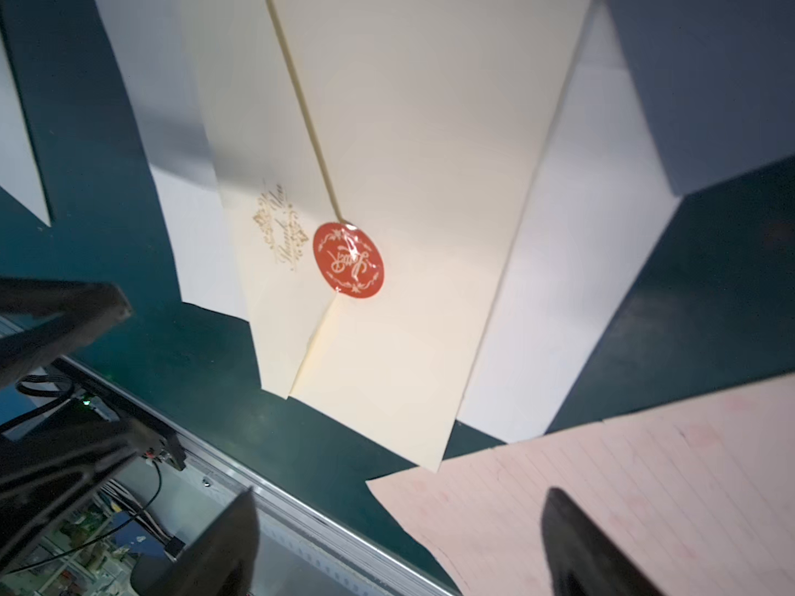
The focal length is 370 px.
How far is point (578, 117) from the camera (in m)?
0.086
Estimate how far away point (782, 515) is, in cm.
11.8
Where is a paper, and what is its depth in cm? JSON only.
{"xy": [601, 204], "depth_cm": 9.4}
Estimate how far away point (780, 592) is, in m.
0.135
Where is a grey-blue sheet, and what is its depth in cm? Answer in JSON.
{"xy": [759, 78], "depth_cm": 7.1}
